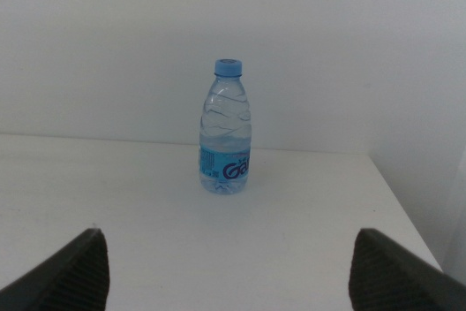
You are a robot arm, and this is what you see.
How far across, left or right, is the bottle cap seen at x=228, y=66 from the jaws in inches?
Answer:
right by 0.6 inches
How far does the hand have to reach forward to get level with the bottle cap seen at x=228, y=66 in inches?
Answer:
14.7 inches
I'm the arm. In my wrist camera, how far is the bottle cap seen at x=228, y=66 above or below where I'm pointing in inches?
Answer:
up by 0.3 inches
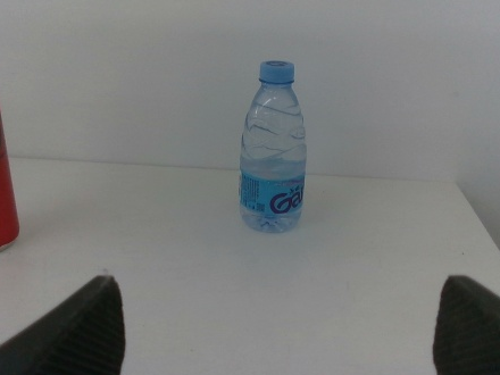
How far across, left or right, is the bottle cap seen at x=277, y=69 from the jaws in inches?
Answer:
right by 0.6 inches
How far does the hand have to reach forward to get level with the bottle cap seen at x=277, y=69 in inches?
Answer:
14.7 inches
I'm the arm. In my wrist camera, how far is the bottle cap seen at x=277, y=69 above or below where I'm pointing in inches?
Answer:
up by 0.2 inches
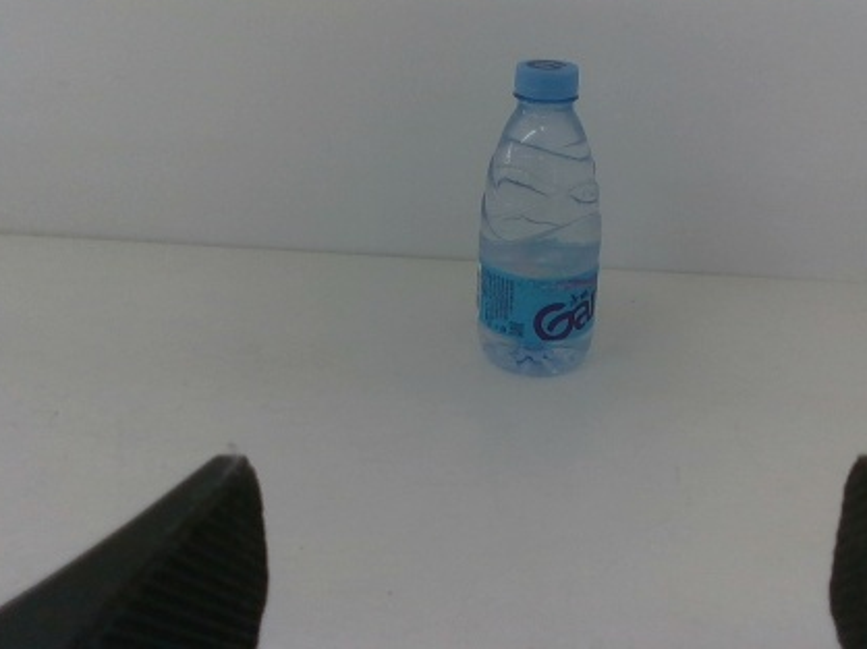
How far does the hand have to reach forward to get level with the bottle seen at x=540, y=222 in inches?
Answer:
14.3 inches
